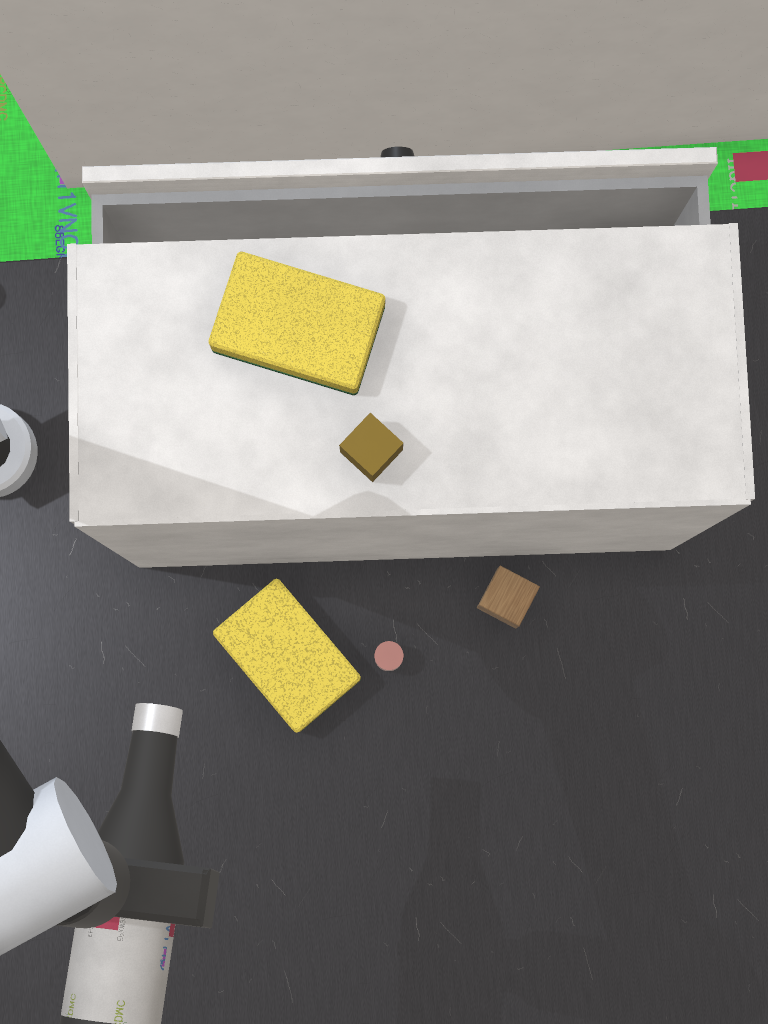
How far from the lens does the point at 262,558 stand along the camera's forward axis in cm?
135.9

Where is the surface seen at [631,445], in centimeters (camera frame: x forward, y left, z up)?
(110.8, -16.9, 4.5)

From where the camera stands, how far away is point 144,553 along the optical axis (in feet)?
4.225

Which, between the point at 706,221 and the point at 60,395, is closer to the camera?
the point at 706,221

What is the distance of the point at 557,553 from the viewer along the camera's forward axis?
4.601 feet

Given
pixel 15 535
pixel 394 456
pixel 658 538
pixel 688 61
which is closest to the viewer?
pixel 394 456

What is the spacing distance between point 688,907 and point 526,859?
0.465 ft

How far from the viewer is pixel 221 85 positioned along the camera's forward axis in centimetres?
195.3

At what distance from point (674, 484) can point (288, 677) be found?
0.402 meters

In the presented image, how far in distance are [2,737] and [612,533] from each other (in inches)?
21.50

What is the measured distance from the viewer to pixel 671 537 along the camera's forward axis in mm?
1302

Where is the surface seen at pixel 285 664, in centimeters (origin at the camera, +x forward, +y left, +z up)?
(135.2, 8.2, -12.7)

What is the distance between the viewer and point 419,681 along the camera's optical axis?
139.1 cm

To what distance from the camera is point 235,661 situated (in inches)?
53.30

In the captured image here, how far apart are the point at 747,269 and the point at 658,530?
0.318 meters

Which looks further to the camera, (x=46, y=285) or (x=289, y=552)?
(x=46, y=285)

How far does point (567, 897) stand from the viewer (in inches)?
53.89

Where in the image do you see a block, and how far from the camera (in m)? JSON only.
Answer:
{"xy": [371, 447], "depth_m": 1.077}
